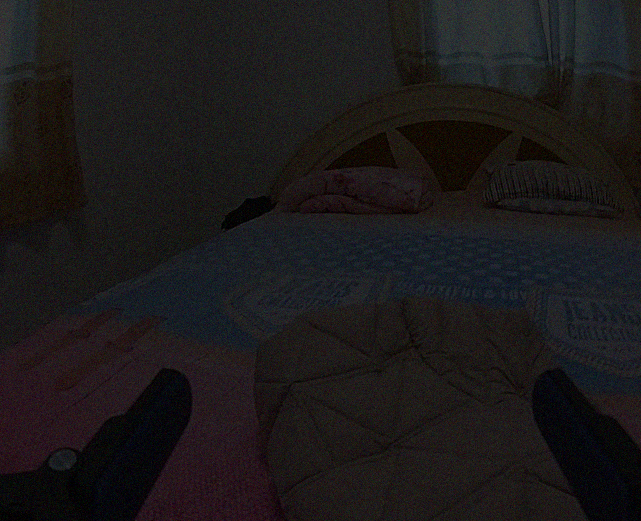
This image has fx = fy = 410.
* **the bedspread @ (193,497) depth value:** 1 ft
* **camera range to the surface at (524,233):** 4 ft
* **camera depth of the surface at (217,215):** 8 ft
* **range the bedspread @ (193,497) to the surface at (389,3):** 7 ft
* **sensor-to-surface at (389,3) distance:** 6 ft
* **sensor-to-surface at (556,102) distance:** 5 ft
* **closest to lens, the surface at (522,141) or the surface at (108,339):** The surface at (108,339)
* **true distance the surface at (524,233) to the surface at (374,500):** 4 ft
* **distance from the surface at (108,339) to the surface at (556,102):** 7 ft
